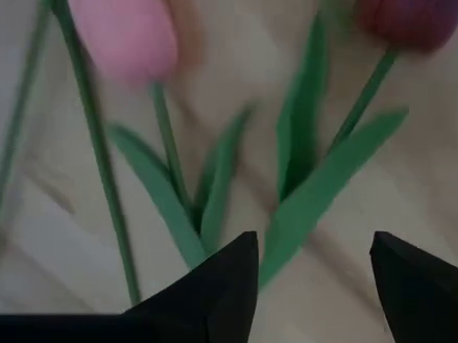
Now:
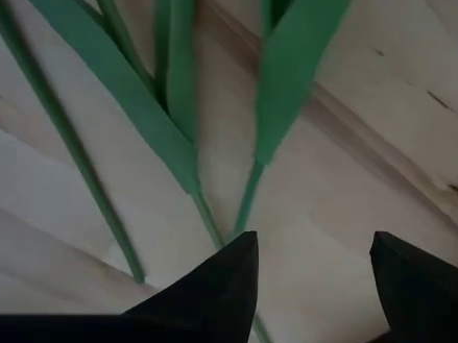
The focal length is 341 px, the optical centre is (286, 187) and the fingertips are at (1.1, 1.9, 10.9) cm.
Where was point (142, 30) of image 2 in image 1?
[192, 169]
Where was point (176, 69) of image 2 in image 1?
[212, 208]
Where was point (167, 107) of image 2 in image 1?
[200, 230]
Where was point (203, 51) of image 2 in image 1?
[235, 192]
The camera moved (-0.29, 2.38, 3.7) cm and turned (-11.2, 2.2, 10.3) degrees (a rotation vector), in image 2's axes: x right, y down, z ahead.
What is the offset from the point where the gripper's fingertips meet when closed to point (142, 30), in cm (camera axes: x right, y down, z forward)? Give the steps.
Match in image 1: (192, 169)
Lens distortion: small
With the camera's turn undone = (192, 169) rotated by (11.2, -2.2, -10.3) degrees = (167, 120)
Shift in y = 120 − 30 = 90 px
Pixels from centre = 120 − 187 = -67 px
Depth = (focal length × move down − pixels from centre × move ahead) ÷ shift = (341 × 2.38 − (-67) × 3.7) ÷ 90 = (811.58 − (-247.9)) ÷ 90 = 1059.48 ÷ 90 = 11.8 cm
Right of the camera = (x − centre x) × depth ÷ focal length = (142 − 286) × 11.8 ÷ 341 = -5.0 cm
Down from the camera = (y − centre y) × depth ÷ focal length = (30 − 187) × 11.8 ÷ 341 = -5.4 cm
From the fingertips = (right, down, depth) − fingertips = (-5.0, -5.4, 11.8) − (1.1, 1.9, 10.9) = (-6.1, -7.3, 0.9) cm
Between the fingers? no
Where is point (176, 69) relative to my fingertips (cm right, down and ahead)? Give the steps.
Match in image 1: (212, 208)
Lens distortion: small
With the camera's turn undone = (212, 208) rotated by (11.2, -2.2, -10.3) degrees = (197, 156)
Shift in y = 156 − 69 = 87 px
Pixels from centre = 156 − 187 = -31 px
Depth = (focal length × move down − pixels from centre × move ahead) ÷ shift = (341 × 2.38 − (-31) × 3.7) ÷ 87 = (811.58 − (-114.7)) ÷ 87 = 926.28 ÷ 87 = 10.6 cm
Right of the camera = (x − centre x) × depth ÷ focal length = (176 − 286) × 10.6 ÷ 341 = -3.4 cm
Down from the camera = (y − centre y) × depth ÷ focal length = (69 − 187) × 10.6 ÷ 341 = -3.7 cm
From the fingertips = (right, down, depth) − fingertips = (-3.4, -3.7, 10.6) − (1.1, 1.9, 10.9) = (-4.5, -5.6, -0.3) cm
Between the fingers? no
